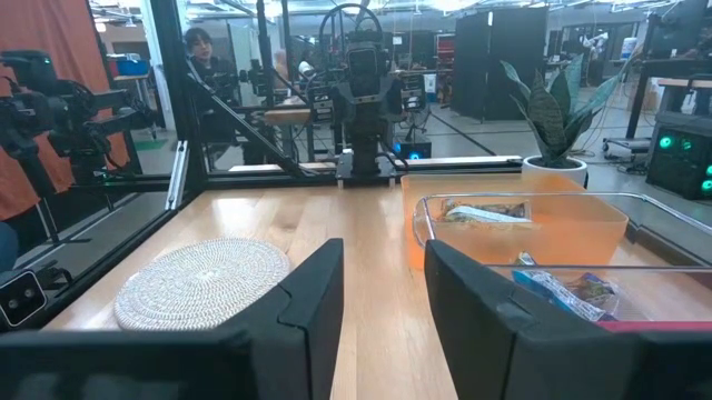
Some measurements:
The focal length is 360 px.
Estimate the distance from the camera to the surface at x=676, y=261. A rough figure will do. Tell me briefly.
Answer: 44 centimeters, roughly.
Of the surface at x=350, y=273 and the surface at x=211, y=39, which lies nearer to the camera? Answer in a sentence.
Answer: The surface at x=350, y=273 is in front.
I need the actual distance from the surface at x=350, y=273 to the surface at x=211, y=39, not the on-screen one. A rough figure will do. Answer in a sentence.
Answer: I'd say 338 centimeters.
